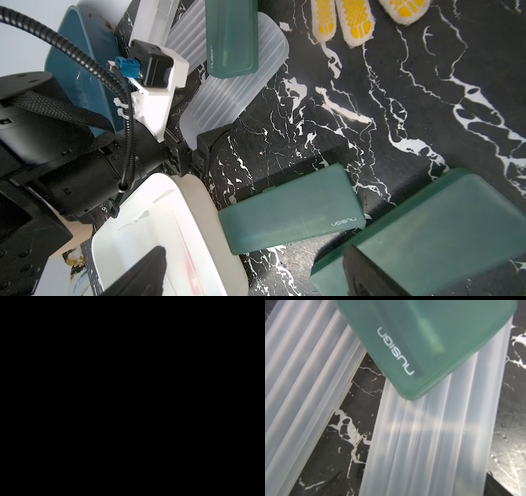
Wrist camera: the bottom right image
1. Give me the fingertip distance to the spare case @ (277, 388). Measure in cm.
12.0
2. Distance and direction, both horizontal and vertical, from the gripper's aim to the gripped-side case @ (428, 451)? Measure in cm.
right 1.1, up 1.5
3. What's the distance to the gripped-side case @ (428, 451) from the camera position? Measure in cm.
9.7
